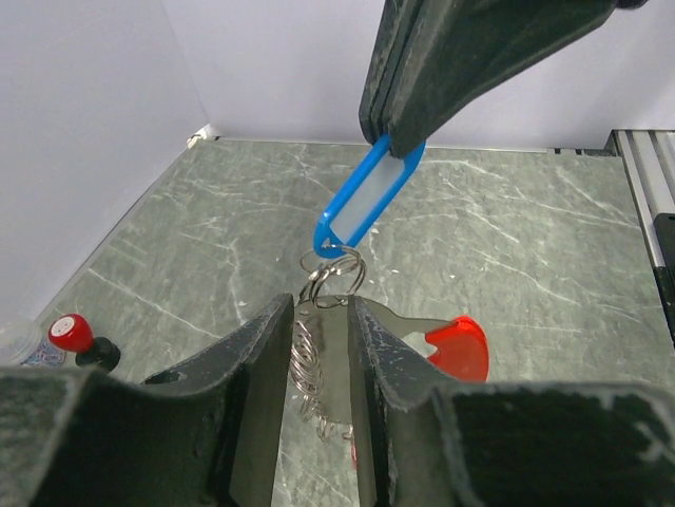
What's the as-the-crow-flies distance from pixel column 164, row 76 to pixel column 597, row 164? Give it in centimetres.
69.7 cm
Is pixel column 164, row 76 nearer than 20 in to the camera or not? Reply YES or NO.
NO
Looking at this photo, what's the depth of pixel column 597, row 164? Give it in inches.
22.8 in
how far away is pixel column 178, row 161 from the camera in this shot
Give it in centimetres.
73.9 cm
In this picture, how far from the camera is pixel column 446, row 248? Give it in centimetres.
51.2 cm
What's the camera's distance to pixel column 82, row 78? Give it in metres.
0.564 m
